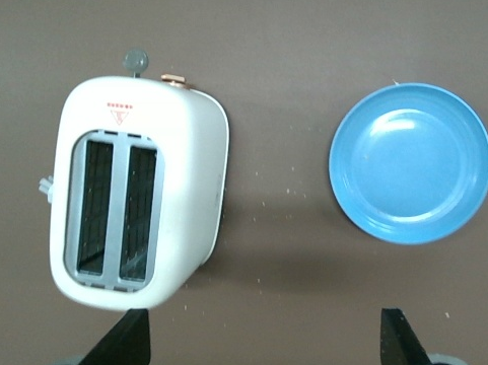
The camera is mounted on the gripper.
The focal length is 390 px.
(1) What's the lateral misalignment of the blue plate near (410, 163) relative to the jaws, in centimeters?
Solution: 16.0 centimeters to the right, roughly.
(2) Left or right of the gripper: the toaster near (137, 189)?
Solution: From what I can see, left.
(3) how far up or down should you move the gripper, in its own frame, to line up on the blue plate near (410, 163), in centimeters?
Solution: It's 3.9 centimeters up.
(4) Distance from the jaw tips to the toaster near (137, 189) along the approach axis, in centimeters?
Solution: 22.3 centimeters from the fingertips.
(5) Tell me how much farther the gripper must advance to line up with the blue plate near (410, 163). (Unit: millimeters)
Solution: Approx. 339 millimeters.
